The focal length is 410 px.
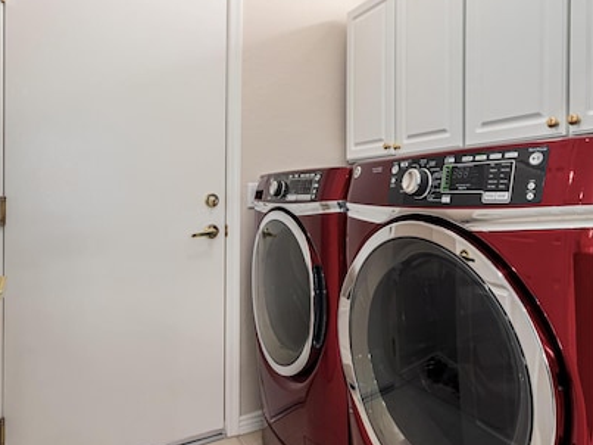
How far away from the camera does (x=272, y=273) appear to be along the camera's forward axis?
67.6 inches

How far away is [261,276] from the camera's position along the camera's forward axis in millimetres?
1795

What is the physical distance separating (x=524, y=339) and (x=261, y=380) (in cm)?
133

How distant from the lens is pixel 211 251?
1.94m

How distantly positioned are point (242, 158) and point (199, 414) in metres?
1.20

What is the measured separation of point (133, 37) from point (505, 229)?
1668 mm

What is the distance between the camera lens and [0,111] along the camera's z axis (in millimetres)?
1558

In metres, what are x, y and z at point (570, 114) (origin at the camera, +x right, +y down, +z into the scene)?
(0.84, -0.33, 1.18)

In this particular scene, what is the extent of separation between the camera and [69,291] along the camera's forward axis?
1.71m

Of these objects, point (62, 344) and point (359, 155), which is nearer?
point (62, 344)

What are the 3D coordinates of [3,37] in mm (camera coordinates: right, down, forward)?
(-1063, -678, 1540)

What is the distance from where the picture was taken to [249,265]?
203cm

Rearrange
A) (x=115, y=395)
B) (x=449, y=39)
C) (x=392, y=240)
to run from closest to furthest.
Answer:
(x=392, y=240) → (x=449, y=39) → (x=115, y=395)

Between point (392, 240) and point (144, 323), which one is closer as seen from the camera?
point (392, 240)

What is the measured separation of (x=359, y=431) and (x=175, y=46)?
5.45ft

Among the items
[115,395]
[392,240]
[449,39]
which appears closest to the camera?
[392,240]

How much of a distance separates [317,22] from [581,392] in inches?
79.3

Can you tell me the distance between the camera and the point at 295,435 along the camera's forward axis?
61.0 inches

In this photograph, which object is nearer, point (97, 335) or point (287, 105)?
point (97, 335)

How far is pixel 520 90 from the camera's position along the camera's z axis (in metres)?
1.30

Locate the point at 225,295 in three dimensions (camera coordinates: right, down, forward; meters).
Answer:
(-0.33, 0.34, 1.98)

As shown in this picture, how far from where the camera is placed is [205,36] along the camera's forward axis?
1866 millimetres

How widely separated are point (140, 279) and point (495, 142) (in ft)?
5.00
